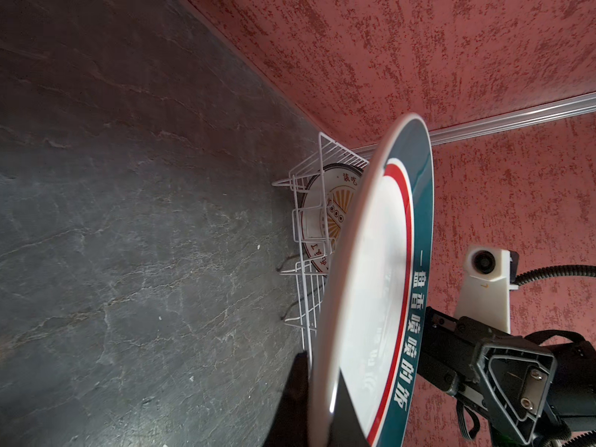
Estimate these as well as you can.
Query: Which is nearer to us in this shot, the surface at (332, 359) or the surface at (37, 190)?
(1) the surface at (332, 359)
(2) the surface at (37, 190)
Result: 1
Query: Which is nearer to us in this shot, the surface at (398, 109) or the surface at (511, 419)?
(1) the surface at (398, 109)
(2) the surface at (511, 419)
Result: 2
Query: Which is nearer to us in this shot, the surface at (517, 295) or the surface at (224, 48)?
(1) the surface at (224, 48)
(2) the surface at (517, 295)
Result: 1
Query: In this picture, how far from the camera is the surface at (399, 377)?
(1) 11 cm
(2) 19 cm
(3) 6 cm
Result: 2
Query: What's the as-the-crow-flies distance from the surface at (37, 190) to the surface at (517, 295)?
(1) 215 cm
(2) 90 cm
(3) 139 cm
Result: 2
